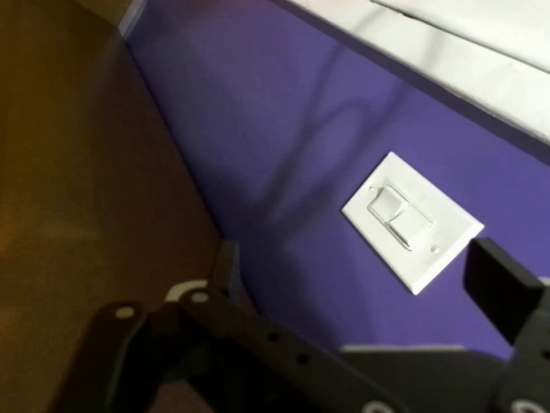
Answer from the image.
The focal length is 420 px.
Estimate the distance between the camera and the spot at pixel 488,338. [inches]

~12.1 in.

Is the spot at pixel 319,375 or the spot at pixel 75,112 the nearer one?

The spot at pixel 319,375.

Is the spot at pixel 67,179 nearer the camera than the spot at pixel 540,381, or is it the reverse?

The spot at pixel 540,381.

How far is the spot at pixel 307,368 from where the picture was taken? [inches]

~3.2 in.

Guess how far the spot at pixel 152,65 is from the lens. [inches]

~40.4 in.

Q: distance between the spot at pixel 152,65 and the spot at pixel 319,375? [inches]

~41.9 in.

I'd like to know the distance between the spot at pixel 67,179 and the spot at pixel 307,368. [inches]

~17.6 in.

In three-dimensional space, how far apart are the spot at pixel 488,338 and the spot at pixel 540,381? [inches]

~10.4 in.

